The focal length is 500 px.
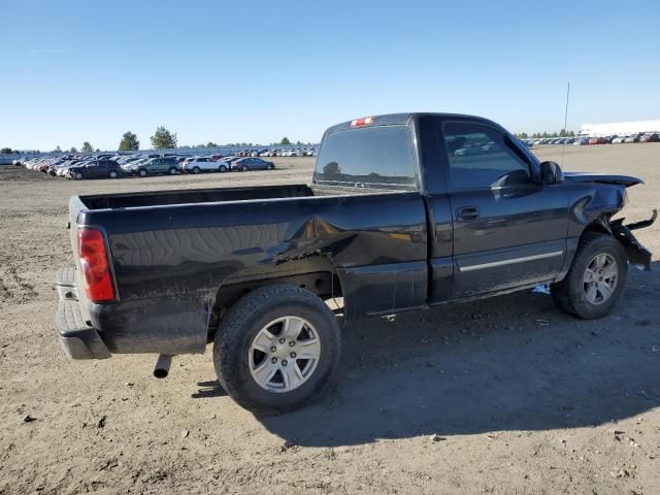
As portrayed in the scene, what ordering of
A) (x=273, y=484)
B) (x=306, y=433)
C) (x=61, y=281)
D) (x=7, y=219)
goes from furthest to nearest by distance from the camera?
(x=7, y=219) > (x=61, y=281) > (x=306, y=433) > (x=273, y=484)

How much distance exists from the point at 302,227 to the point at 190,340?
1.03 metres

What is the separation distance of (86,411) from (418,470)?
231cm

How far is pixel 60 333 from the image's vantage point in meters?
3.02

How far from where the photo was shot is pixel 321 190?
518cm

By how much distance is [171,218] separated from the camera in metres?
3.02

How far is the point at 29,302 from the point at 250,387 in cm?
409

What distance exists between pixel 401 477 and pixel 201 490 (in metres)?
1.08

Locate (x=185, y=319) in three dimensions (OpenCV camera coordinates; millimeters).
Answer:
(-915, 453, 3145)

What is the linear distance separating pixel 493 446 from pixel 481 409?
42 centimetres

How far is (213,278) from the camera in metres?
3.17

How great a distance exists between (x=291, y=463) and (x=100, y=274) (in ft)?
5.10

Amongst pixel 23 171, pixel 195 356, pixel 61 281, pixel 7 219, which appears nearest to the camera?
pixel 61 281

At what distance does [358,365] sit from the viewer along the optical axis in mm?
4113

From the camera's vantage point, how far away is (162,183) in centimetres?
3219

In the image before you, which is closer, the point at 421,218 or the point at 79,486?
the point at 79,486

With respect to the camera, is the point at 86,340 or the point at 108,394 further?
the point at 108,394

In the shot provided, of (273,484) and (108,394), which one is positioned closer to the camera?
(273,484)

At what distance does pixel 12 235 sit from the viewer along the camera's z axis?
37.6 ft

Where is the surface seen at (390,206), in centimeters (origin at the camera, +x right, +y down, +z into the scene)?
(44, -30, 367)

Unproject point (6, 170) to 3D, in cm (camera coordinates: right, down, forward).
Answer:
(-3257, -774, 5016)

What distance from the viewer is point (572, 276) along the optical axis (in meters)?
4.76

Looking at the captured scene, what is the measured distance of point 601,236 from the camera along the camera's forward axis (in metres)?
4.89
